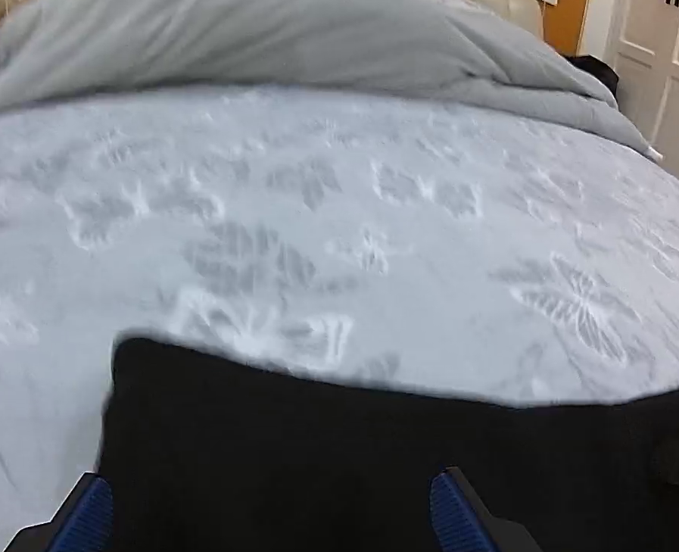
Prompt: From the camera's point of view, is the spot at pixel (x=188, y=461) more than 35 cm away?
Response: No

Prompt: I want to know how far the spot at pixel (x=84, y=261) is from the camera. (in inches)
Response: Roughly 13 in

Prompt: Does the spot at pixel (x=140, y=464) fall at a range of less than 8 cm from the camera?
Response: No

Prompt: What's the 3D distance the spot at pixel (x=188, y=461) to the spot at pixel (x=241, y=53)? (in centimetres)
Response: Roughly 79 cm

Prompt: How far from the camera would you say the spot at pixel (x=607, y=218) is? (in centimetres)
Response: Roughly 56 cm

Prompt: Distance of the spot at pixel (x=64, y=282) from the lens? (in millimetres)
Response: Roughly 296 mm

